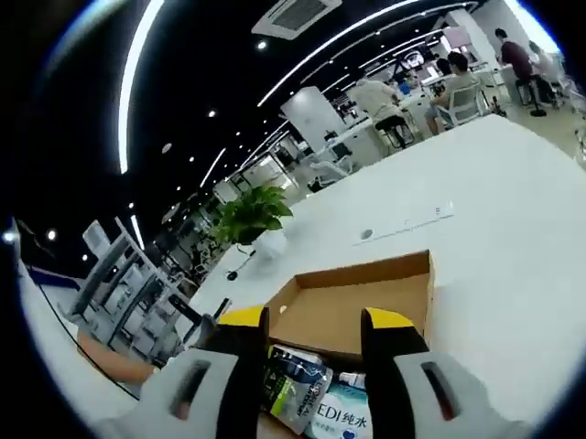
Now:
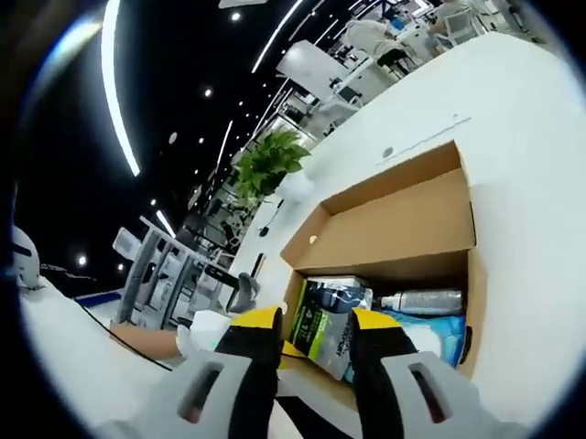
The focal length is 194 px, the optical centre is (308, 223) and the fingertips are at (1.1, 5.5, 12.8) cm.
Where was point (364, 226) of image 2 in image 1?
[332, 312]
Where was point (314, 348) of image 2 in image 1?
[276, 406]
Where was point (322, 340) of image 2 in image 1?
[285, 401]
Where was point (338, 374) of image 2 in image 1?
[298, 429]
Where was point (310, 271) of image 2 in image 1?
[277, 340]
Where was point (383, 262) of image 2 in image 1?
[344, 353]
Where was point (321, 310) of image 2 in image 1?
[285, 376]
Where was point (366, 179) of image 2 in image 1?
[342, 267]
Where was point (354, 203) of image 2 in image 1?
[327, 284]
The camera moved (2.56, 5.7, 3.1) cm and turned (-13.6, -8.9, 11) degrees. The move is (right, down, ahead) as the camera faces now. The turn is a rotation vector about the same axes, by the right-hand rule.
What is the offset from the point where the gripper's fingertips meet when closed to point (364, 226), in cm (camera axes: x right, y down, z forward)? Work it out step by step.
Same point in image 1: (332, 312)
Lens distortion: too large to triangulate
Depth by eye ~ 28.3 cm
Right of the camera ~ 8.5 cm
Down from the camera ~ 0.4 cm
From the fingertips = (right, down, depth) - fingertips = (8.5, 0.4, 28.3) - (1.1, 5.5, 12.8) = (7.4, -5.1, 15.5) cm
Between the fingers? no
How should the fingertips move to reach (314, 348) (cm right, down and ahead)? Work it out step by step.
Same point in image 1: (276, 406)
Lens distortion: too large to triangulate
Depth by eye ~ 22.9 cm
Right of the camera ~ 0.9 cm
Down from the camera ~ 17.5 cm
From the fingertips = (right, down, depth) - fingertips = (0.9, 17.5, 22.9) - (1.1, 5.5, 12.8) = (-0.2, 12.0, 10.1) cm
Between the fingers? no
